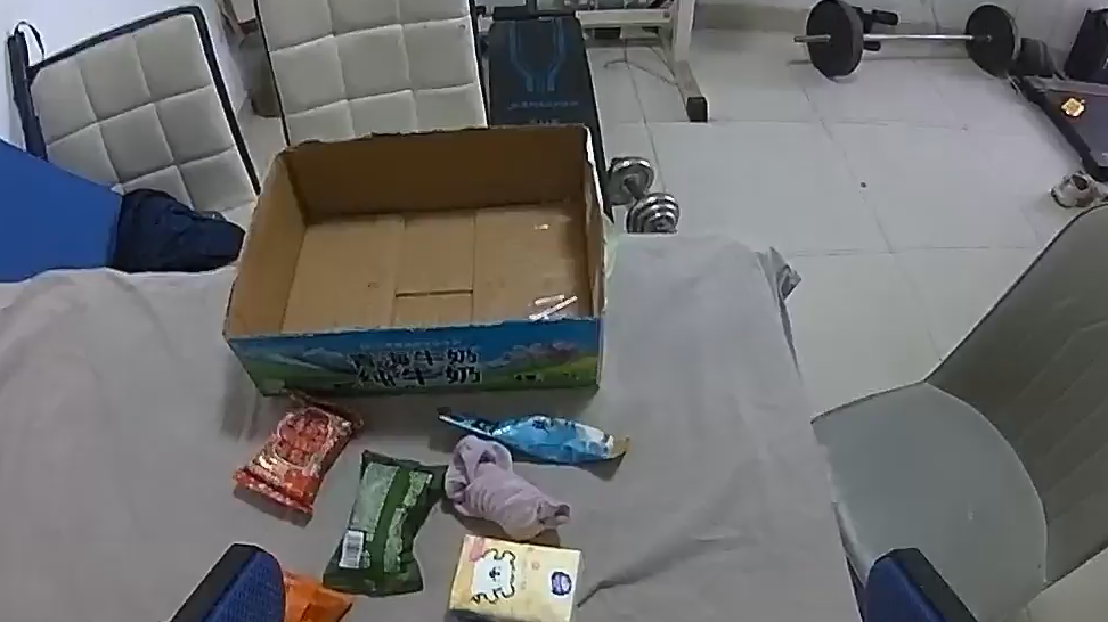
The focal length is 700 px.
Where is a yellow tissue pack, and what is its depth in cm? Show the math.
Location: (505, 582)
Edge pixels: (455, 575), (575, 594)
Size in the image = sqrt((575 - 455)^2 + (594 - 575)^2) = 121 px
Physical size: about 9.4 cm
Depth = focal length * physical size / size in the image = 700 * 9.4 / 121 = 54.4 cm
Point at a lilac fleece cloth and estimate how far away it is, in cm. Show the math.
Location: (486, 490)
Edge pixels: (453, 453), (540, 534)
Size in the image = sqrt((540 - 453)^2 + (534 - 453)^2) = 119 px
Physical size: about 10.3 cm
Depth = focal length * physical size / size in the image = 700 * 10.3 / 119 = 60.6 cm
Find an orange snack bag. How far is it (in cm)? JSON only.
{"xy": [315, 608], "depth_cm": 51.8}
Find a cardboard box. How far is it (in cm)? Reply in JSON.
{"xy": [397, 259], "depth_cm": 75.6}
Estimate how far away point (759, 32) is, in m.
2.45
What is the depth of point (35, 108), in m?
0.97
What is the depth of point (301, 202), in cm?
76.4
